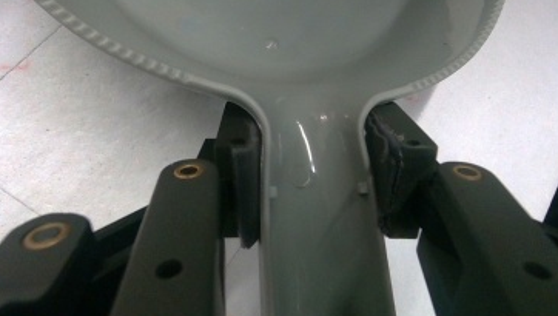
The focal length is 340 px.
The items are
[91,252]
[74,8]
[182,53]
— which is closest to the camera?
[91,252]

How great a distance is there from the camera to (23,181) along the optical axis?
0.103 metres

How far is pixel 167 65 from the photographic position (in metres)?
0.084

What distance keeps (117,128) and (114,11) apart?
0.119 feet

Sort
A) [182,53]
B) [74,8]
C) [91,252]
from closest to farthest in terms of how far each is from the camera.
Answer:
[91,252], [74,8], [182,53]

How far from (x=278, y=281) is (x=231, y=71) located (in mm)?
65

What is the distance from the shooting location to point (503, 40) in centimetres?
15.6

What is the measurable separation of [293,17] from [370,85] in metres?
0.040

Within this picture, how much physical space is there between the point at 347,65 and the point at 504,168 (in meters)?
0.090

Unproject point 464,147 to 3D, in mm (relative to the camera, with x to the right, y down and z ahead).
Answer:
(80, -5, 142)

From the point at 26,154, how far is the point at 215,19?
0.072 m

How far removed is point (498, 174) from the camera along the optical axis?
145mm

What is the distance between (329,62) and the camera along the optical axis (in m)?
0.116

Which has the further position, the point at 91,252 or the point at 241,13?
the point at 241,13

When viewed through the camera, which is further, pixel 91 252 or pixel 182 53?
pixel 182 53

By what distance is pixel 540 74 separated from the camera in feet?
0.521

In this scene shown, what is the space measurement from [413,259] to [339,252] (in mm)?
65

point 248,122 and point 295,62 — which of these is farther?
point 295,62

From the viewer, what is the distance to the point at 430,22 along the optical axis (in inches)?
4.52

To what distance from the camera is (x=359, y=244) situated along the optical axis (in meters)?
0.080

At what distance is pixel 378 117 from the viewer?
89 mm

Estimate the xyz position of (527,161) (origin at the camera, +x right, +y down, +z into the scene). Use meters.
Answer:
(0.114, 0.001, 0.149)

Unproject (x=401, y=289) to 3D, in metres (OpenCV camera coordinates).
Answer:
(0.047, 0.050, 0.127)
